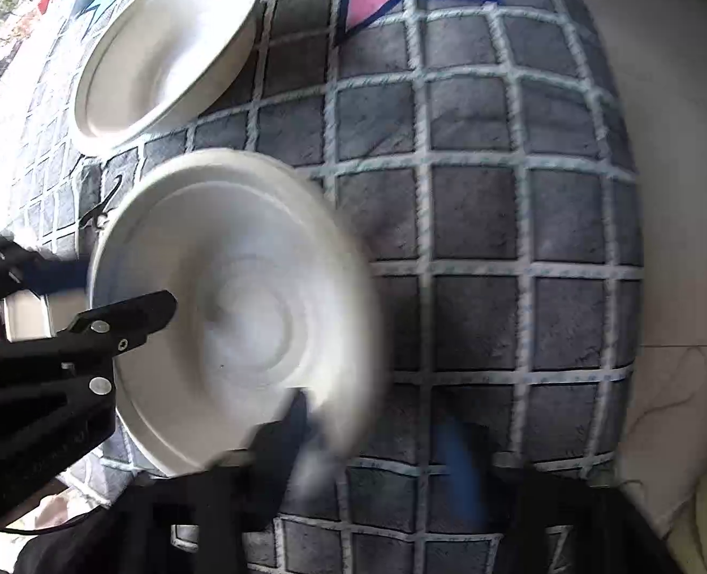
How much distance separates the camera from the spot at pixel (480, 68)? Use cm. 12.4 cm.
Judging from the image, how far is the spot at pixel (447, 249) from the spot at pixel (192, 282)? Use cm. 11.9 cm.
Along the viewing direction, how far away is the spot at pixel (559, 458)? Use cm. 12.2 cm.
distance from the spot at pixel (205, 370) to the spot at pixel (240, 384)? Use cm. 2.1 cm.
How far does the spot at pixel (205, 370) lie from the point of view of this shot? Use cm. 15.3 cm.
